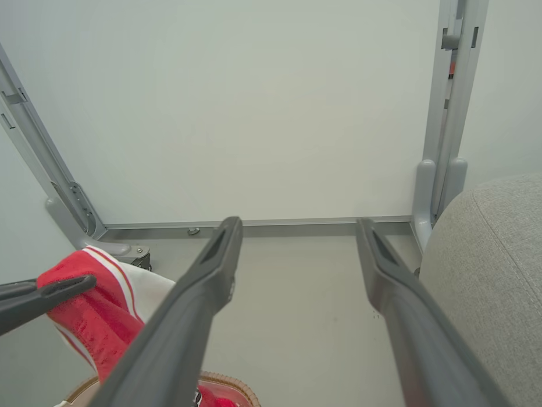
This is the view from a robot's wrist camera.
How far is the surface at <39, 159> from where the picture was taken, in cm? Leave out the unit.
70.4
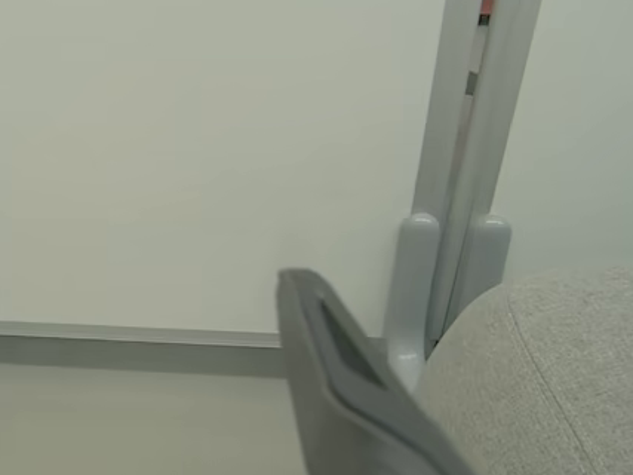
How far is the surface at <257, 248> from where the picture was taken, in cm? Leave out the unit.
76.3
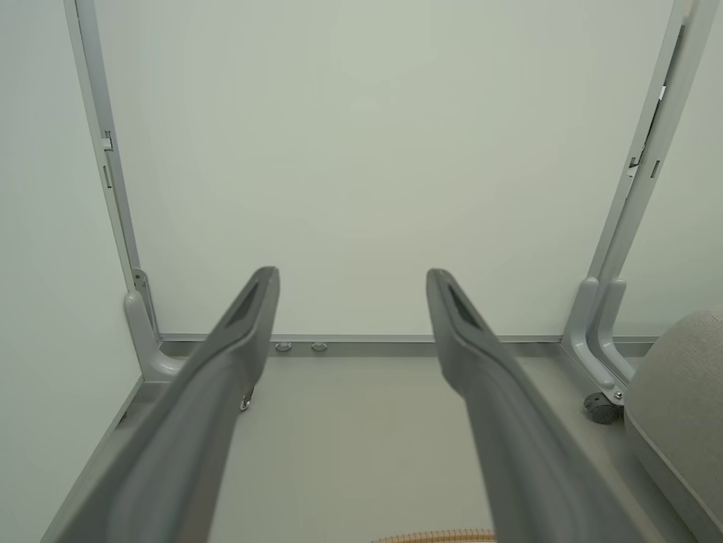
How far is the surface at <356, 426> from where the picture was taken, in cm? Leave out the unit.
68.4
